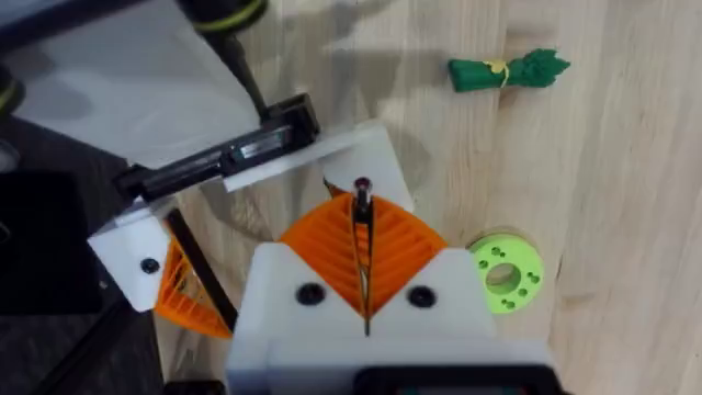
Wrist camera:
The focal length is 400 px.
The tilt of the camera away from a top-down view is 19°.
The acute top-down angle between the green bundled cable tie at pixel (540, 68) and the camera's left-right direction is 3°.
